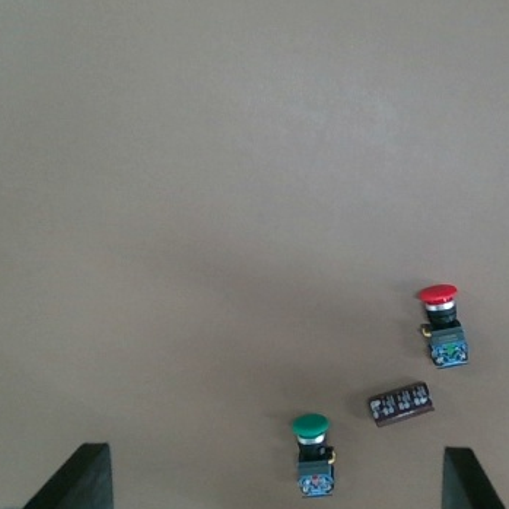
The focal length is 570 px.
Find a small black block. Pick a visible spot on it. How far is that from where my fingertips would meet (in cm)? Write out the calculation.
Where the fingertips would meet: at (283, 461), depth ≈ 16.4 cm
Small black block: at (403, 407), depth ≈ 56.9 cm
Forward = object depth − fingertip depth = 56.9 − 16.4 = 40.5 cm
Right of the fingertips ≈ 9.5 cm
Down from the fingertips ≈ 9.3 cm
Total distance = √(forward² + right² + down²) = √(40.5² + 9.5² + 9.3²) = 42.6 cm
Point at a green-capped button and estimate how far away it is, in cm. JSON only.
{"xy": [314, 451], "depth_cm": 58.2}
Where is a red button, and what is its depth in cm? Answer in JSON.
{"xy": [439, 320], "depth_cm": 55.8}
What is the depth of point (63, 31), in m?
0.57
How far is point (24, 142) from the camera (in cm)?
58.2
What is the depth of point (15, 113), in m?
0.58
